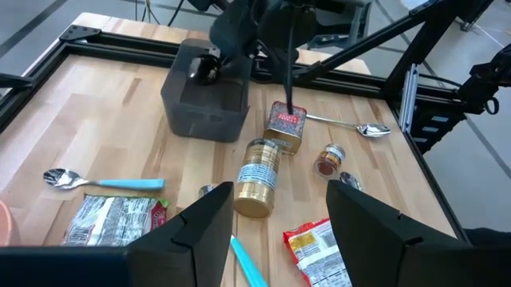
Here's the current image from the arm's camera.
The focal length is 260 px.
Query: real length of the gold-lidded jar at pixel [256, 186]?
1: 11.7 centimeters 2: 25.7 centimeters 3: 5.4 centimeters 4: 2.4 centimeters
Result: 1
Query: Where along the depth axis is the gold-lidded jar at pixel [256, 186], counting from the camera?
1: 58.5 centimeters 2: 12.0 centimeters 3: 20.3 centimeters 4: 34.5 centimeters
Result: 4
Query: Would the gold-lidded jar at pixel [256, 186] make it through a 10 centimeters-wide passage?
1: Yes 2: No
Result: 1
